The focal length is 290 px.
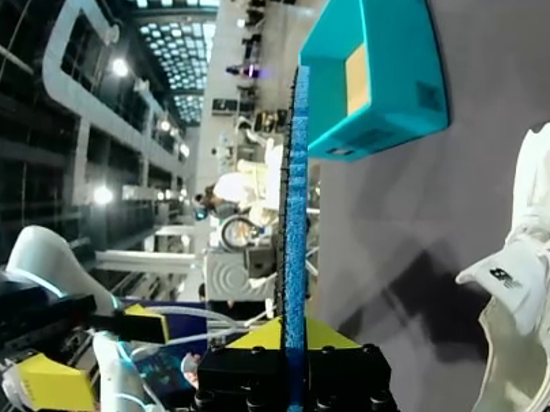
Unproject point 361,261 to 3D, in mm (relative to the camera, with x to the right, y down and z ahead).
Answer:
(200, 129, 635)

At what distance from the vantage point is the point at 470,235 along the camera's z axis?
31.8cm

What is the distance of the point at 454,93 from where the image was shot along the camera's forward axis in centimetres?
34.0

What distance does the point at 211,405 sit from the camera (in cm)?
6.2

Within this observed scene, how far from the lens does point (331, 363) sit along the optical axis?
0.075m

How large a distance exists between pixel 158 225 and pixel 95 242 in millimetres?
1752

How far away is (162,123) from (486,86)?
26.126ft

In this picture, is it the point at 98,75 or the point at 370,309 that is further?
the point at 98,75

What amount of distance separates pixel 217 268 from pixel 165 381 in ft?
5.490

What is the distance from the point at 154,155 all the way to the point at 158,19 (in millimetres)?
3701

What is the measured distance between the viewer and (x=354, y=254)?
67.2 centimetres

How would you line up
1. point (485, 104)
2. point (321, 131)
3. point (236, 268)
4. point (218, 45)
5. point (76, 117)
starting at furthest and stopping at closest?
point (218, 45) > point (76, 117) > point (236, 268) > point (321, 131) > point (485, 104)

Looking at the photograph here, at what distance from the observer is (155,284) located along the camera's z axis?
21.189 feet

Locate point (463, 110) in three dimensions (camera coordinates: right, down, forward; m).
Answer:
(0.264, -0.138, 0.326)

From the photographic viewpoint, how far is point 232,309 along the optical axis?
367.0 centimetres

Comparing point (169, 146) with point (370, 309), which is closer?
point (370, 309)

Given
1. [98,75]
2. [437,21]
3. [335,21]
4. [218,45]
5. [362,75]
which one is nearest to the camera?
[437,21]

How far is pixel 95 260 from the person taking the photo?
591.5cm

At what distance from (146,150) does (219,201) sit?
5.239 m

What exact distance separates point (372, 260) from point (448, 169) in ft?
0.927

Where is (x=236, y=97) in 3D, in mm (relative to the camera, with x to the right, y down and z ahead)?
(-978, -2673, 6667)

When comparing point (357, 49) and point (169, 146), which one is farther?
point (169, 146)

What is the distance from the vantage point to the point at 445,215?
36.9cm
